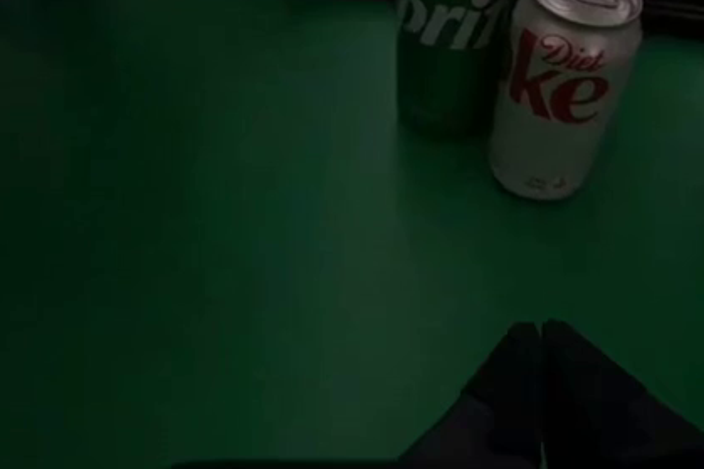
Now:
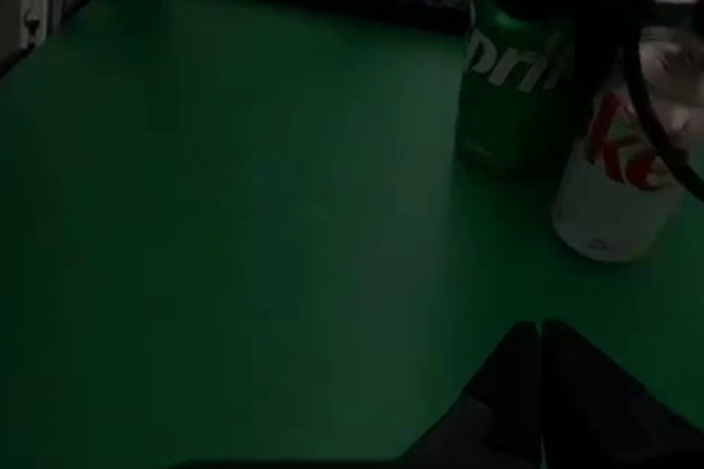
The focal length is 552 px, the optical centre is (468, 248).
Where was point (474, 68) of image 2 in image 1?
[406, 28]
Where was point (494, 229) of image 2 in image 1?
[442, 191]
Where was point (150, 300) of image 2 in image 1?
[91, 285]
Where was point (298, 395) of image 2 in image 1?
[249, 369]
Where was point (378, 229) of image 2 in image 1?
[324, 199]
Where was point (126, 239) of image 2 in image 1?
[63, 226]
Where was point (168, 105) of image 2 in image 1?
[99, 86]
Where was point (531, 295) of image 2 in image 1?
[481, 253]
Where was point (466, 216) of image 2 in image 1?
[413, 179]
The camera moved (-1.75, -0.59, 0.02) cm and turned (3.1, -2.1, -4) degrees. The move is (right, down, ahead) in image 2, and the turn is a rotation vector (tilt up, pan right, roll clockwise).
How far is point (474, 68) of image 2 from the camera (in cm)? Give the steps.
In image 1: (406, 28)
Lens distortion: small
Corrected for the turn = (406, 28) rotated by (-3.1, 2.1, 4) degrees = (442, 59)
Disparity in x = 442 - 474 = -32 px
Pixels from centre = 442 - 468 = -26 px
Depth = (focal length × move right - pixels from centre × move ahead) / disparity = (552 × (-1.75) - (-26) × 0.02) / (-32) = (-966 - (-0.52)) / (-32) = -965.48 / (-32) = 30.2 cm
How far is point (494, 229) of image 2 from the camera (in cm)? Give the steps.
In image 1: (442, 191)
Lens distortion: small
Corrected for the turn = (442, 191) rotated by (-3.1, 2.1, 4) degrees = (465, 220)
Disparity in x = 465 - 494 = -29 px
Pixels from centre = 465 - 468 = -3 px
Depth = (focal length × move right - pixels from centre × move ahead) / disparity = (552 × (-1.75) - (-3) × 0.02) / (-29) = (-966 - (-0.06)) / (-29) = -965.94 / (-29) = 33.3 cm
